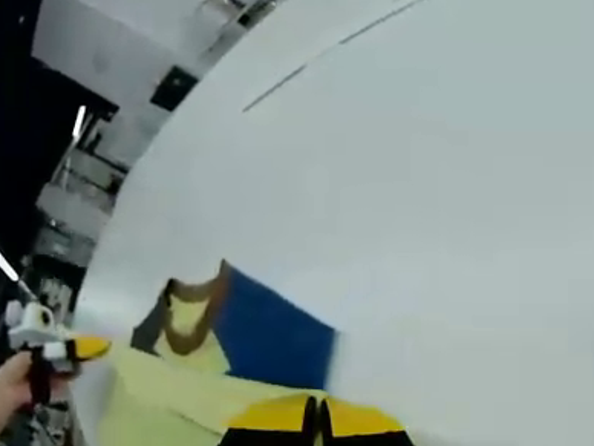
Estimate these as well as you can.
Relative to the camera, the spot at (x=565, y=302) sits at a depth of 7.7 cm.
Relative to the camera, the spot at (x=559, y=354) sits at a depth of 7.1 cm.
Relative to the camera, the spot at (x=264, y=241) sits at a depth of 23.3 cm.
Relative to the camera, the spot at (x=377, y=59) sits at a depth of 24.1 cm.
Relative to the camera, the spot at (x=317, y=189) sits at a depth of 21.3 cm.
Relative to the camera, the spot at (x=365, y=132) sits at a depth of 20.4 cm.
